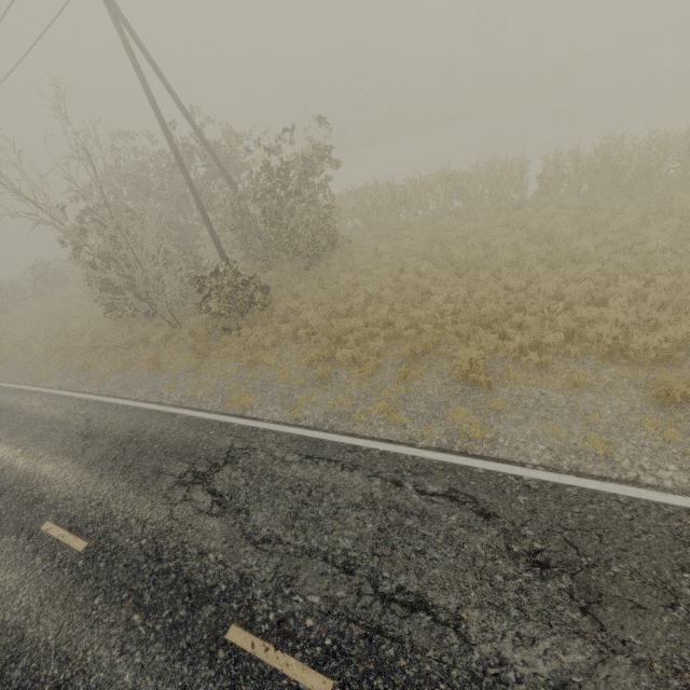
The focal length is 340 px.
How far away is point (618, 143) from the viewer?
14602 millimetres

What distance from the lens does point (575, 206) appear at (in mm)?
13188

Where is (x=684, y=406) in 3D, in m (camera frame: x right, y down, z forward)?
(5.97, 1.09, 6.07)

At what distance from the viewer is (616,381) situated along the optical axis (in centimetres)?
688

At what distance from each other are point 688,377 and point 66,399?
1785cm

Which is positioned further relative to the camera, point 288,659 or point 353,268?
point 353,268

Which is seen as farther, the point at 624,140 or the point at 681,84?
the point at 681,84

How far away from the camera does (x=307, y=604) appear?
16.7ft

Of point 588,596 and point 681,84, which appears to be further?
point 681,84

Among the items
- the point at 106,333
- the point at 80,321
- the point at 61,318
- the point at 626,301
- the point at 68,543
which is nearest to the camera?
the point at 68,543

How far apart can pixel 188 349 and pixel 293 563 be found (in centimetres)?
988

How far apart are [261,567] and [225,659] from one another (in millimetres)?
1167

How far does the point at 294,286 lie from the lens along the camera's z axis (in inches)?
575

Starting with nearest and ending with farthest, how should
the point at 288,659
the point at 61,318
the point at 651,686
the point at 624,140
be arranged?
the point at 651,686 < the point at 288,659 < the point at 624,140 < the point at 61,318

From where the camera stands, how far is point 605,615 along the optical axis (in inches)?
162

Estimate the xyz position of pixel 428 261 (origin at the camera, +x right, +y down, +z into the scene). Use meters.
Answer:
(3.13, -3.13, 12.93)

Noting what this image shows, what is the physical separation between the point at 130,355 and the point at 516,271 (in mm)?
15174

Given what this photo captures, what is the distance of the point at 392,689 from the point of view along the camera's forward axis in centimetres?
412

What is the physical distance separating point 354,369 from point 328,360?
3.35 feet

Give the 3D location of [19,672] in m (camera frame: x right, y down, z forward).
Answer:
(-5.21, 5.24, 5.53)

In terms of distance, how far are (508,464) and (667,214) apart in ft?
34.2

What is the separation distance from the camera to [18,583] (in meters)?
6.83
